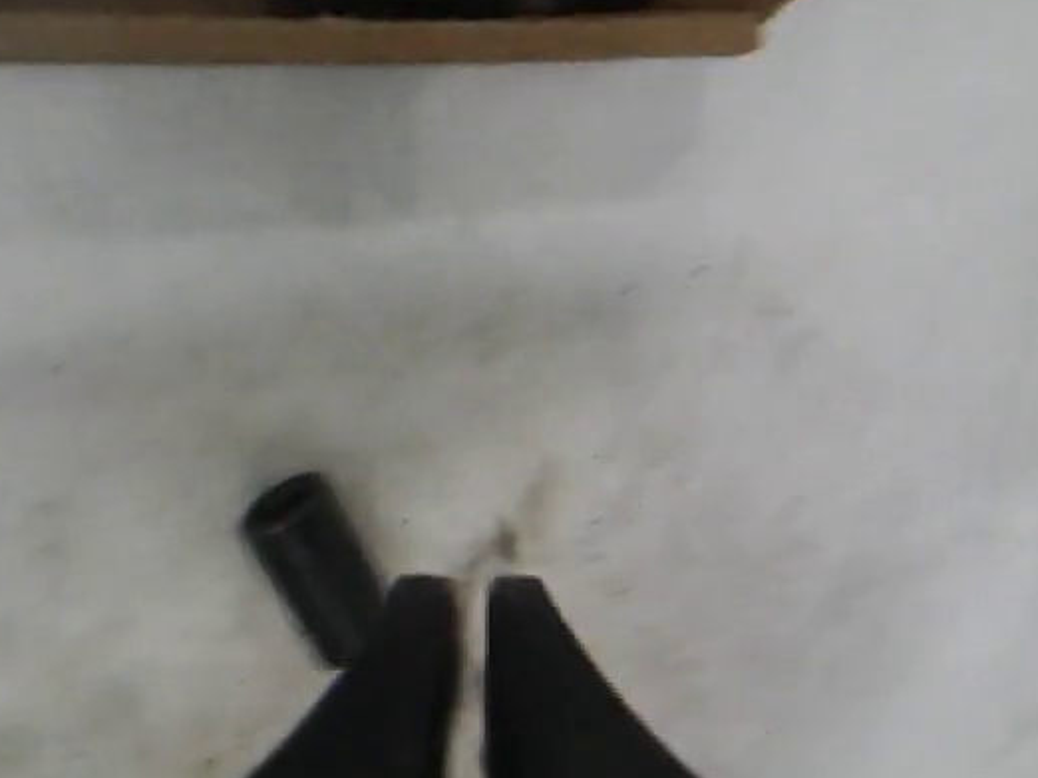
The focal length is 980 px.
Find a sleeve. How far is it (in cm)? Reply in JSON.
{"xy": [311, 566], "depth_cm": 18.6}
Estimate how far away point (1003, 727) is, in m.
0.319
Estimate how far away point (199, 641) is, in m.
0.195
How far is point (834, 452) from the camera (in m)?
0.262
